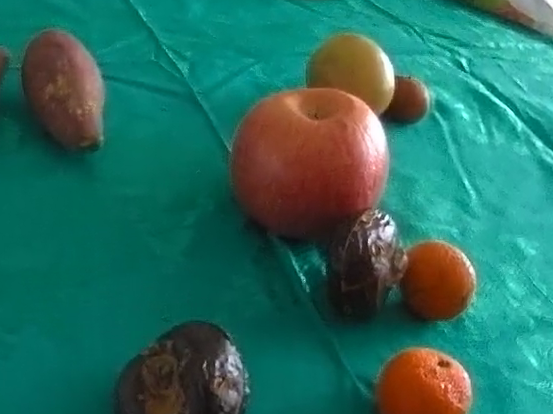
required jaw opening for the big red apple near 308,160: 64 mm
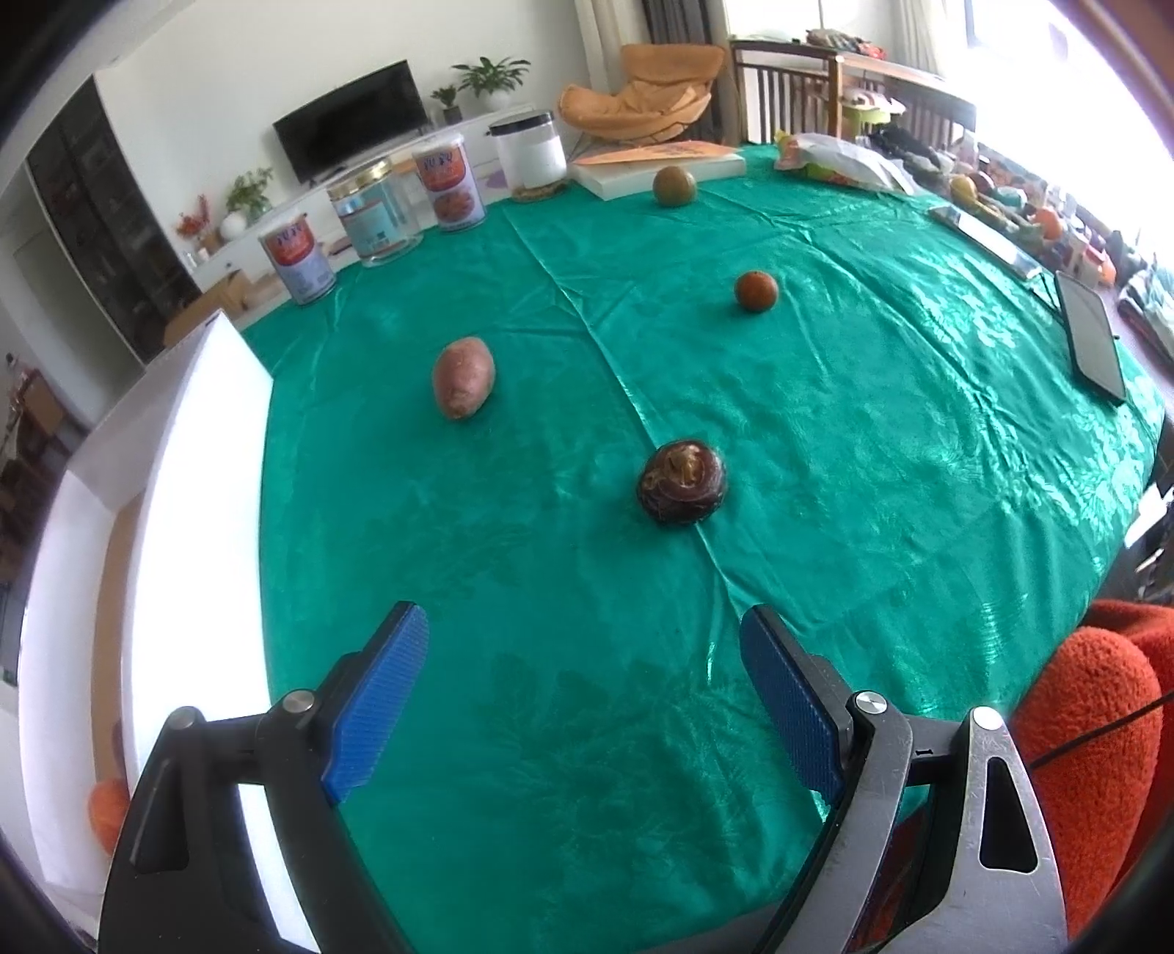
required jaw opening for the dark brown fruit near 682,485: 42 mm
